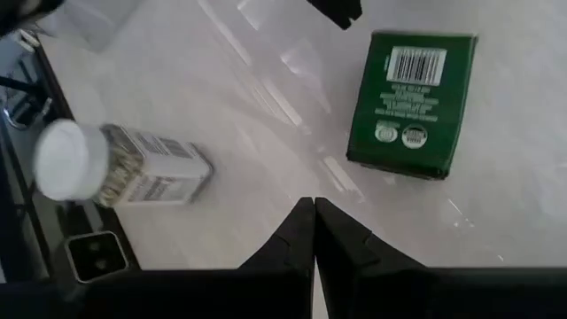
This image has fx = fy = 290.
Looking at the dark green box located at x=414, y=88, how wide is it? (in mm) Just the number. 57
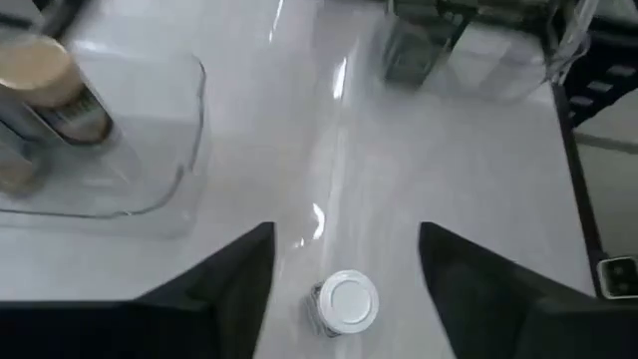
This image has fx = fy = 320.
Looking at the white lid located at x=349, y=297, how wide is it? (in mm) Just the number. 45
